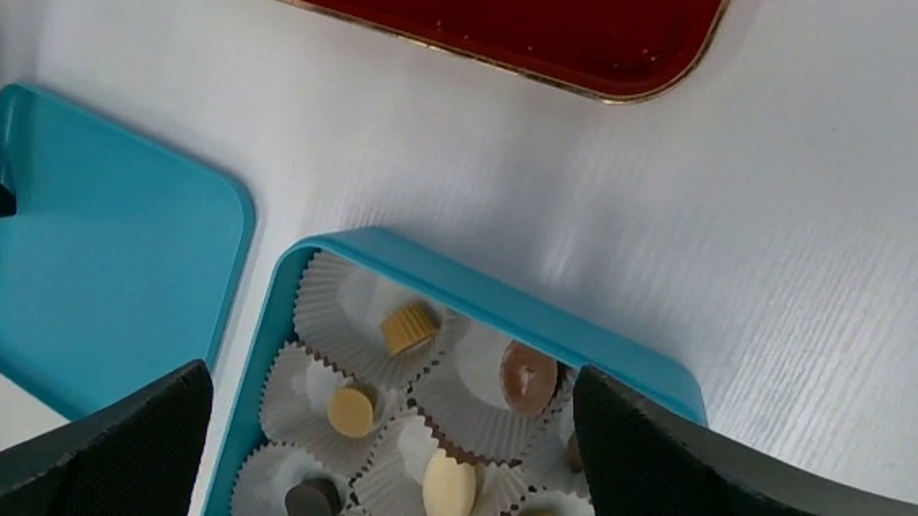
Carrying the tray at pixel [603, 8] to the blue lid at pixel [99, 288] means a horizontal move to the left in the frame.
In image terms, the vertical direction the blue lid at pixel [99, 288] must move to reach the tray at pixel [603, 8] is up.
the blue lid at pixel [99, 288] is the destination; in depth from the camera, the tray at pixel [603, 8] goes farther
